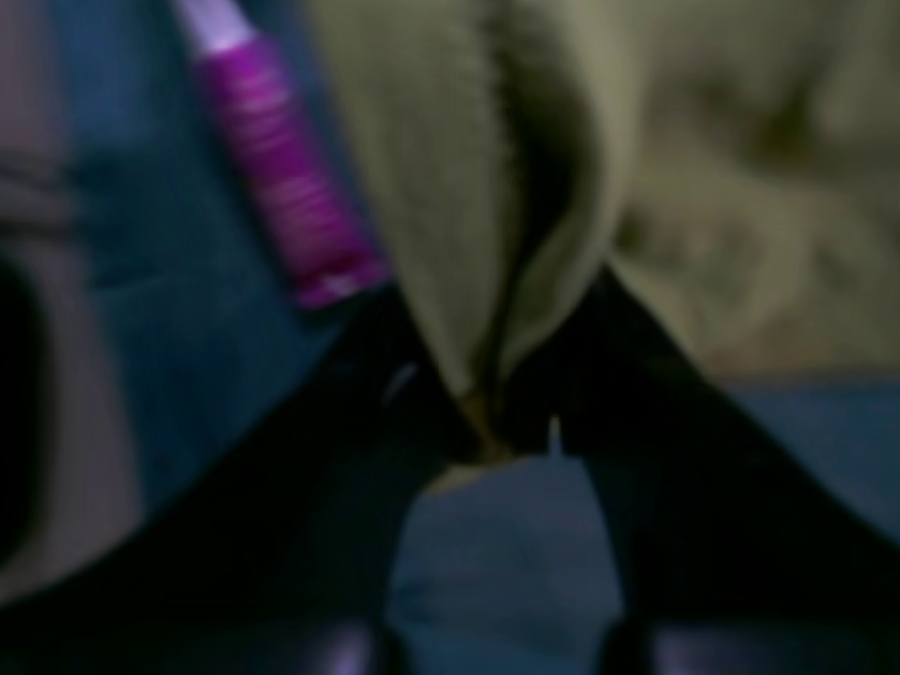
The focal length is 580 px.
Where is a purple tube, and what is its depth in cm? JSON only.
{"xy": [333, 260], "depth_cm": 15.8}
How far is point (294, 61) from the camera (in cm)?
15.3
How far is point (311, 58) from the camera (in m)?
0.154
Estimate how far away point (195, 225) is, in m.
0.155
